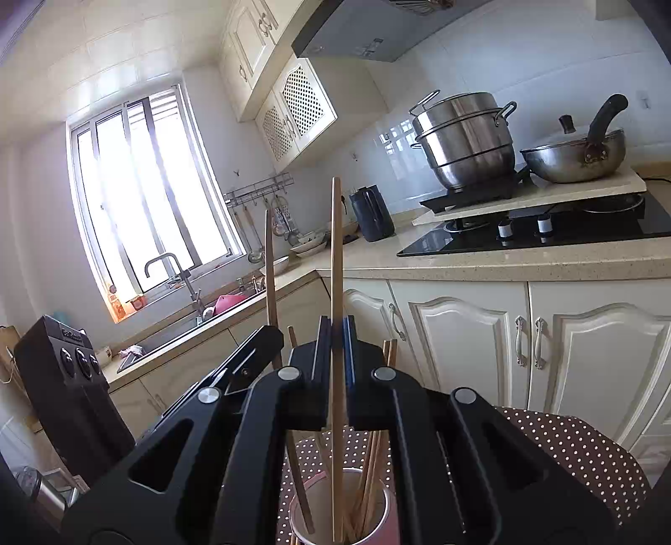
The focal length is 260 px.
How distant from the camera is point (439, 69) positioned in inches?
30.57

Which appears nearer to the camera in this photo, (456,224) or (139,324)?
(456,224)

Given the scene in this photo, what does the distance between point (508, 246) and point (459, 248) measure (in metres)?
0.130

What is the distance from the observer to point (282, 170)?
4.920 feet

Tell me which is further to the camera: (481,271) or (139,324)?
(139,324)

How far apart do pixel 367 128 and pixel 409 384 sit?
138.8 centimetres

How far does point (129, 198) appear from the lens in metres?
1.168

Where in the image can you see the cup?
(388, 509)

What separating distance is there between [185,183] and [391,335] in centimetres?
144.4

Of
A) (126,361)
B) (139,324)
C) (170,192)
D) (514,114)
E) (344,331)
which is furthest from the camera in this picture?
(170,192)

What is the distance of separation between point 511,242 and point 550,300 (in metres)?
0.161

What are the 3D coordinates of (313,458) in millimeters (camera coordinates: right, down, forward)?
(-33, 282, 284)

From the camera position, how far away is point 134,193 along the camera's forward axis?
46.72 inches

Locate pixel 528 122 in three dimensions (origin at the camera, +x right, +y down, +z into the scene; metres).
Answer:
(0.668, -0.477, 0.625)

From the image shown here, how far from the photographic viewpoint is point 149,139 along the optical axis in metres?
1.216

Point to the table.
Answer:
[566,453]

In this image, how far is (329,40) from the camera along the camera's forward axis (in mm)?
618

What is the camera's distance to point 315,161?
1.606 metres

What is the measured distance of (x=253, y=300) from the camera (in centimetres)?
95.1
